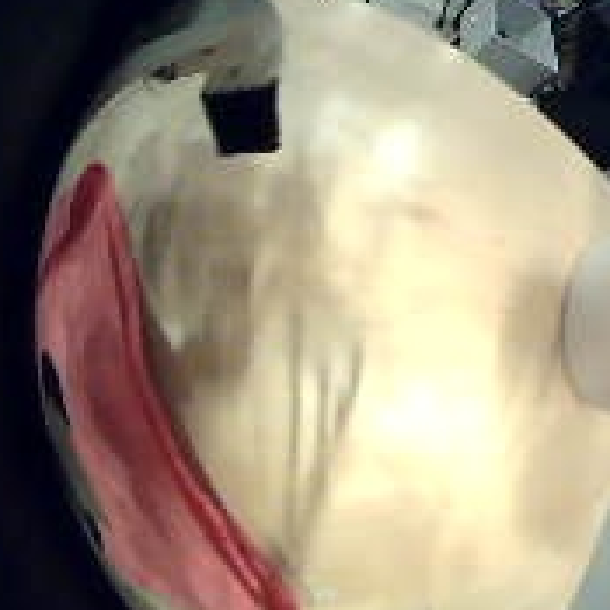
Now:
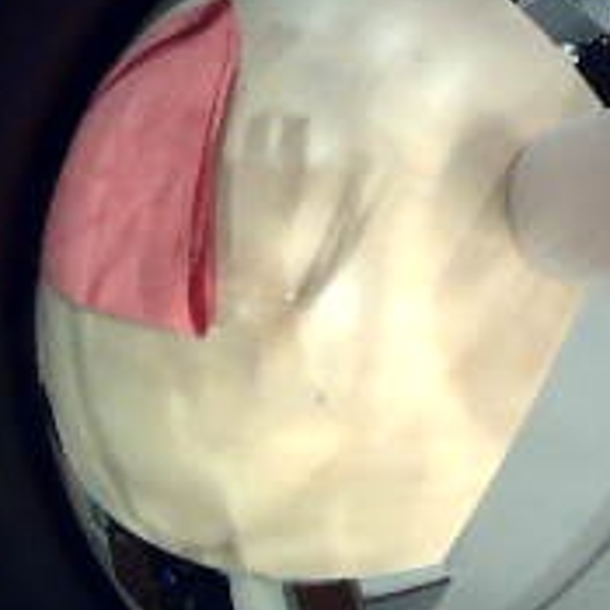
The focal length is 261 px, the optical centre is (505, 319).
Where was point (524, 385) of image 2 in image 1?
[596, 506]
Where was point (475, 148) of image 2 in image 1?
[522, 318]
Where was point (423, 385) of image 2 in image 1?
[512, 561]
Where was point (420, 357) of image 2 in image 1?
[506, 544]
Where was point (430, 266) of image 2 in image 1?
[503, 469]
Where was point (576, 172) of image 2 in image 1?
out of view
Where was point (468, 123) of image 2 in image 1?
[509, 290]
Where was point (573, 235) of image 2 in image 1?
out of view
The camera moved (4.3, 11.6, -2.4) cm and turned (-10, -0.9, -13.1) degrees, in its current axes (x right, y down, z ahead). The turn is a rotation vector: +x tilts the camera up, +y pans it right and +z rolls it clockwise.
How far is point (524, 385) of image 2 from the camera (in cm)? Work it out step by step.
In image 1: (596, 506)
Lens distortion: too large to triangulate
Depth by eye ≈ 32.8 cm
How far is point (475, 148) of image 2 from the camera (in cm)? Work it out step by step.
In image 1: (522, 318)
Lens distortion: too large to triangulate
Depth by eye ≈ 19.5 cm
